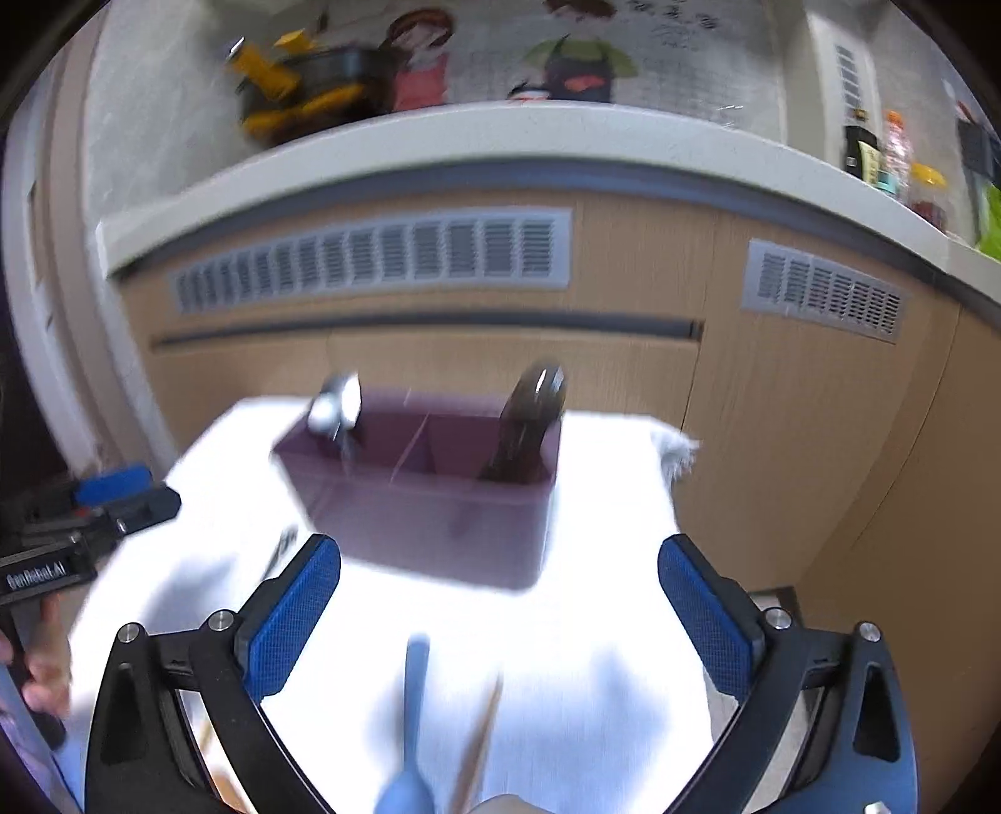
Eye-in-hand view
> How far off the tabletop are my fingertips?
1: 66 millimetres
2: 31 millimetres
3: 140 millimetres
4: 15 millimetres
3
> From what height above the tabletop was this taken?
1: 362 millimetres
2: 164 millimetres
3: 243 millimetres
3
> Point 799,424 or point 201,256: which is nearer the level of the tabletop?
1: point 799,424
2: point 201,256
1
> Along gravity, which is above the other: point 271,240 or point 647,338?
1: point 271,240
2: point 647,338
1
